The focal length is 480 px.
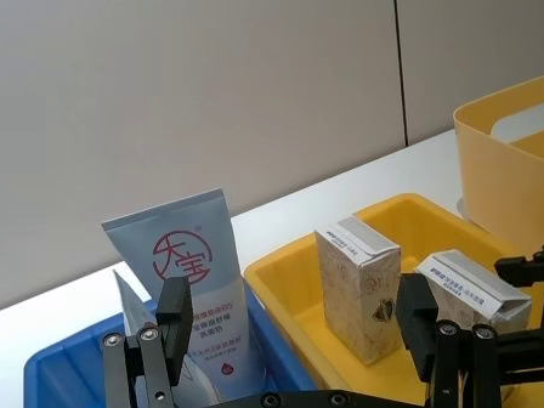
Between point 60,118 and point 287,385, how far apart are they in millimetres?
360

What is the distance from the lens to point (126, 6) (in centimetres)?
48.4

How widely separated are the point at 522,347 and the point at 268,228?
398 millimetres

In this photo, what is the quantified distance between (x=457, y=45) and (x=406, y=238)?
357mm

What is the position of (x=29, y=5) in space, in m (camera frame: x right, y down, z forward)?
(-0.223, -0.182, 0.451)

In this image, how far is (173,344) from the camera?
0.507 feet

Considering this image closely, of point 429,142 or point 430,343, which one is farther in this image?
point 429,142

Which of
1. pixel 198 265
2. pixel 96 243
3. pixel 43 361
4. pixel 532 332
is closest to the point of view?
pixel 532 332

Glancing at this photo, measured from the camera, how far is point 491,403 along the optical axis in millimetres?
130

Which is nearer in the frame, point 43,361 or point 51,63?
point 43,361

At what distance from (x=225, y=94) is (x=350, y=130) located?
18.9 centimetres

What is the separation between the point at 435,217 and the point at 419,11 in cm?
33.7

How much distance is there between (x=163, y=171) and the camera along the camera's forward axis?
22.44 inches

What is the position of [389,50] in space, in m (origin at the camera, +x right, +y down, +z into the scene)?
(0.153, -0.199, 0.631)

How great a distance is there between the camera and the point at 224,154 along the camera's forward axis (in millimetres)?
594

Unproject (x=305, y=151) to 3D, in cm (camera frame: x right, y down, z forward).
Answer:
(4.5, -6.9, 64.1)

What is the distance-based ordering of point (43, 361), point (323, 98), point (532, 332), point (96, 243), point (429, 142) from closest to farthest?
point (532, 332) < point (43, 361) < point (96, 243) < point (323, 98) < point (429, 142)

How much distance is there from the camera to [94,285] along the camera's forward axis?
553mm

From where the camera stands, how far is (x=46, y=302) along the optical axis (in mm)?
541

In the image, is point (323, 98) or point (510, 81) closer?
point (323, 98)

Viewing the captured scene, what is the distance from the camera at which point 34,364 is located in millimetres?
364

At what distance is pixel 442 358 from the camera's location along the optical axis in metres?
0.143

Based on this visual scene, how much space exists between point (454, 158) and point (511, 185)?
0.258 m
